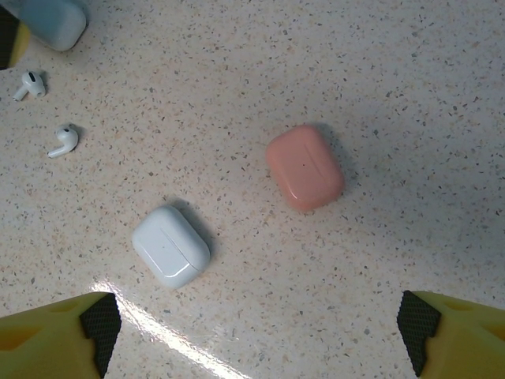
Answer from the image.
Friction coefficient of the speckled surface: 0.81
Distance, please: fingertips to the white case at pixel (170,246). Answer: Around 5.7 in
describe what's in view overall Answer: A pale speckled surface holds a white rounded case, a pink one and two loose white earbuds. Another pale rounded object is partly cut off at the top left. Yellow and black gripper fingers show at the bottom corners, and there's a bright streak of light near the bottom.
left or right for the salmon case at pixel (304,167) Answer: Right
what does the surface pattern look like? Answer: It's pale with small brown and grey speckles scattered all over.
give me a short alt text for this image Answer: Earbuds and rounded cases on a speckled surface, seen from between yellow gripper fingers.
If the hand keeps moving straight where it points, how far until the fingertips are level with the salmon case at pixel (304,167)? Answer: Around 5.2 in
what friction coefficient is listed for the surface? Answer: 0.81
